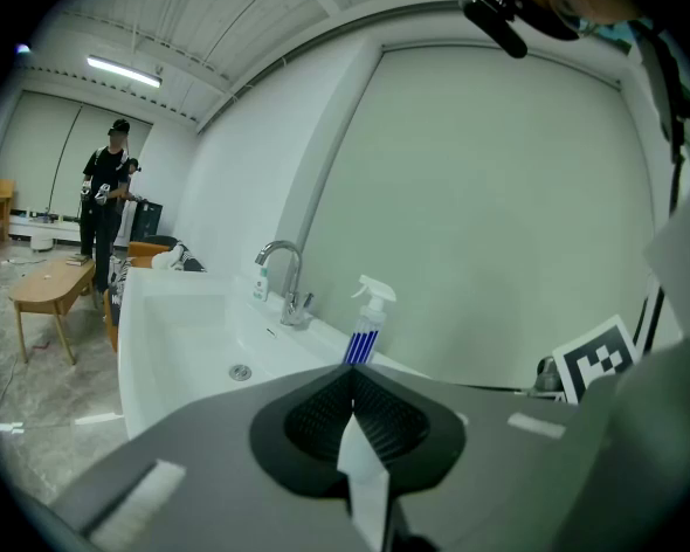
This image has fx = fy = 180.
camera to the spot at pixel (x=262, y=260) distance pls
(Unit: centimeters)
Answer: 43.0 centimeters.
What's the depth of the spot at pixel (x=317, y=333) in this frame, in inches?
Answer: 21.2 inches.
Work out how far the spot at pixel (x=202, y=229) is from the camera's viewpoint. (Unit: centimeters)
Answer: 130.8 centimeters.
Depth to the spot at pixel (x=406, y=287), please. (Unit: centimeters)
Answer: 60.5 centimeters.
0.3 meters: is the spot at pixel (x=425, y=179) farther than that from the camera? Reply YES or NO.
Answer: YES.
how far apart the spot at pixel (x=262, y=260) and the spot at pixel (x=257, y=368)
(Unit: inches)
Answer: 13.8 inches.
